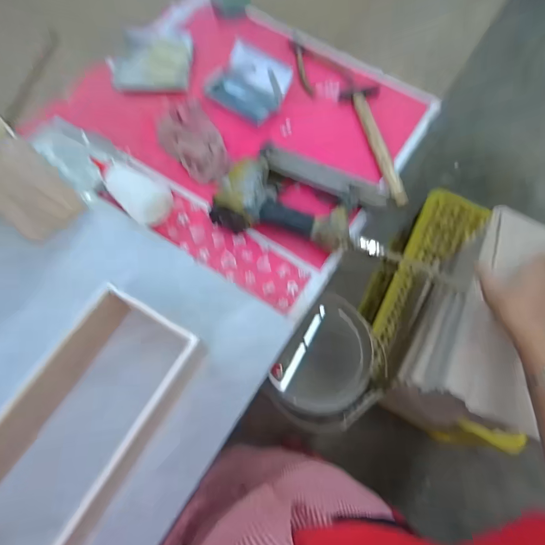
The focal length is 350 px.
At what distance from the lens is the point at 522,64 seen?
53.38 inches

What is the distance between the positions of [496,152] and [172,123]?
150.5 cm

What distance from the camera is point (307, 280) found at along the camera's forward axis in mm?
495

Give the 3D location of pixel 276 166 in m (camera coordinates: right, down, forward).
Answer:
(0.007, -0.163, 0.532)

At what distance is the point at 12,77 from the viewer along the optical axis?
62.7 centimetres

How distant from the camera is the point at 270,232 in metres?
0.520

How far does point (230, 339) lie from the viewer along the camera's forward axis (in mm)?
455

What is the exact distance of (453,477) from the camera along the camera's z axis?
101.1 cm

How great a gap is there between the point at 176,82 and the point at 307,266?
41.8 centimetres

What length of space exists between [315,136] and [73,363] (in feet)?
1.625

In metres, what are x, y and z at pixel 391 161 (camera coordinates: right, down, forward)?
(0.196, -0.181, 0.568)

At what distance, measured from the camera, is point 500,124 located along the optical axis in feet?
4.837

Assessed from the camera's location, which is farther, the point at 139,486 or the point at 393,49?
the point at 393,49

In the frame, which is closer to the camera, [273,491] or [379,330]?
[273,491]

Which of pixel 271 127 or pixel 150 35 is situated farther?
pixel 150 35

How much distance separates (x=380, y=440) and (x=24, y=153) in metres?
1.095

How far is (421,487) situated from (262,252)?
0.927m

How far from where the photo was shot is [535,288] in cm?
46.1

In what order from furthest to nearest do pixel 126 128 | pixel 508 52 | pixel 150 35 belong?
pixel 508 52
pixel 150 35
pixel 126 128

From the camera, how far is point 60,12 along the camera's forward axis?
69.0cm

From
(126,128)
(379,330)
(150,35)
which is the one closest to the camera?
(126,128)

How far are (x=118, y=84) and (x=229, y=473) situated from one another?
0.675 meters

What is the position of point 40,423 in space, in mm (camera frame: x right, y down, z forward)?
(-260, 169, 388)
